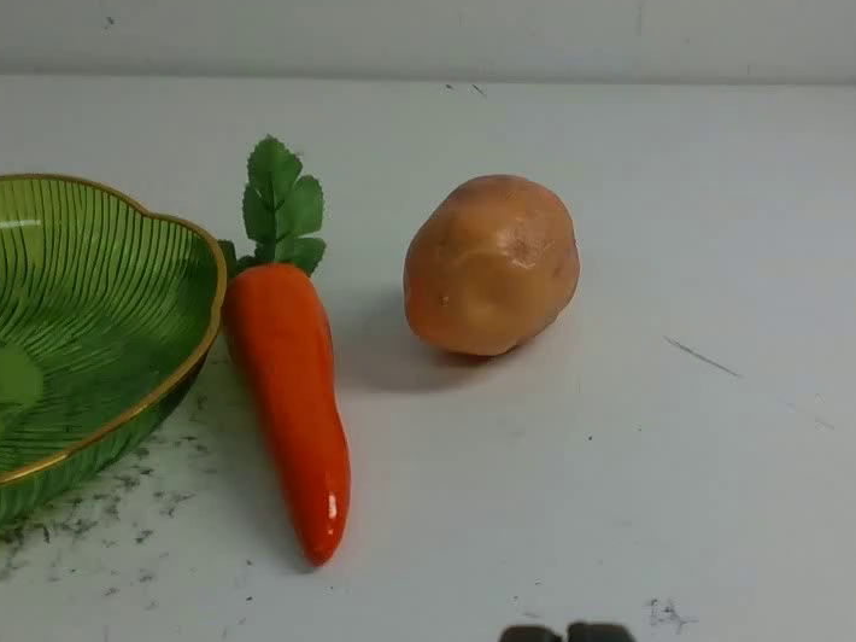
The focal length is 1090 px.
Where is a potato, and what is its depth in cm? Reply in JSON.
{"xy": [491, 266], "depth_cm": 41.0}
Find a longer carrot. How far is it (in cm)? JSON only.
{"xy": [293, 379], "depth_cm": 38.2}
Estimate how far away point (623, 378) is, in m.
0.44
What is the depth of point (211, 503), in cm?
36.7
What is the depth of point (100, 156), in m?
0.60
